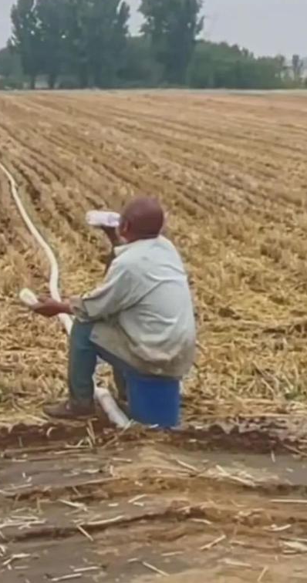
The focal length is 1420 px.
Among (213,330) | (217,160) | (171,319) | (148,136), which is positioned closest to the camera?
(171,319)

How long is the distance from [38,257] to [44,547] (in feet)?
23.2

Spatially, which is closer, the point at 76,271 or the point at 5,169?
the point at 76,271

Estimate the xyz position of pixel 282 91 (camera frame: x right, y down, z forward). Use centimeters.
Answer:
(647, -1002, 7159)

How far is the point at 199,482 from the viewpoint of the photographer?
6020 mm

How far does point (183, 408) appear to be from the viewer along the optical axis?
7.42 meters

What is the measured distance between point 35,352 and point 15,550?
330 cm

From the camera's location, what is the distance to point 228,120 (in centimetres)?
3756

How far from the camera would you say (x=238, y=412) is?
7.37 m

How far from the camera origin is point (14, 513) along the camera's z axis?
5741 millimetres

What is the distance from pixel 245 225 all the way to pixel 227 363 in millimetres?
6126

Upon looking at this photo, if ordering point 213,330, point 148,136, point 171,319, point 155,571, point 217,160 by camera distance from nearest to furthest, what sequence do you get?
point 155,571, point 171,319, point 213,330, point 217,160, point 148,136

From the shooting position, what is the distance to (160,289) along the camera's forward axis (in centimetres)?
670

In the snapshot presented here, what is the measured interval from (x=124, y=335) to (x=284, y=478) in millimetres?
1086

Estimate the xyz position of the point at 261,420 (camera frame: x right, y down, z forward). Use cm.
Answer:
(55, 66, 723)

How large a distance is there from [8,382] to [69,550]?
104 inches

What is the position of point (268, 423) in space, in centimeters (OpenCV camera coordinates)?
(59, 67, 719)

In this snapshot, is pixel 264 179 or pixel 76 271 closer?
pixel 76 271

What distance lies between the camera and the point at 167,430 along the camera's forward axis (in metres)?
6.77

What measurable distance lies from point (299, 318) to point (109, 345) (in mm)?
2905

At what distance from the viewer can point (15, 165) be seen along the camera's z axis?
72.2 ft

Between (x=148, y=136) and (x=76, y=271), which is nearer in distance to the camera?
(x=76, y=271)

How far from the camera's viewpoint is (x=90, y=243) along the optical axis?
1337 centimetres
